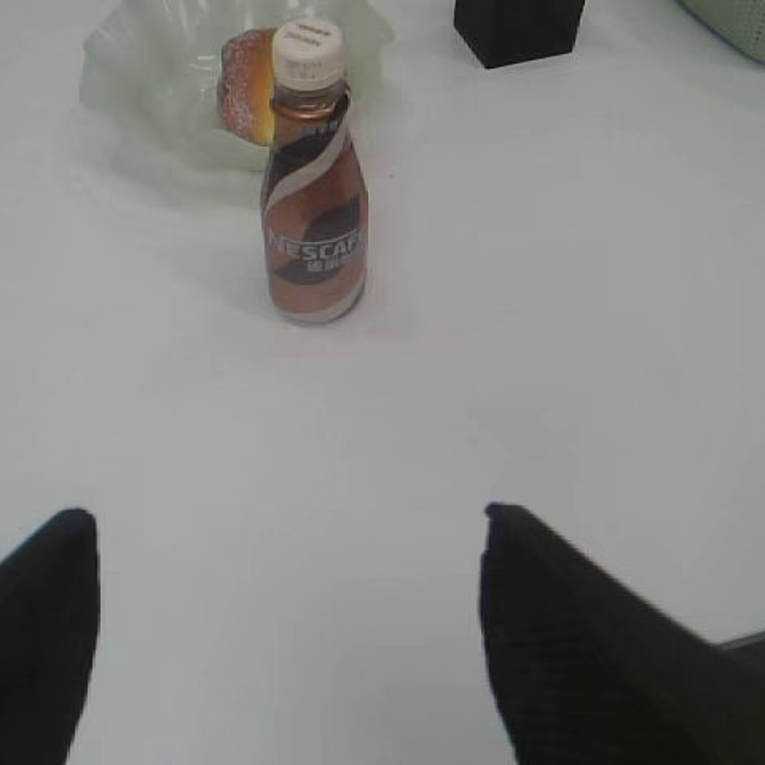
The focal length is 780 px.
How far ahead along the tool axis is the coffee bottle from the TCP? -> Approximately 28.8 centimetres.
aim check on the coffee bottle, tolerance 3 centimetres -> Yes.
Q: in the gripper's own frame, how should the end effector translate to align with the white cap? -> 1.0 centimetres right and 7.7 centimetres up.
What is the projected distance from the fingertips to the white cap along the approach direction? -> Approximately 26.8 centimetres.
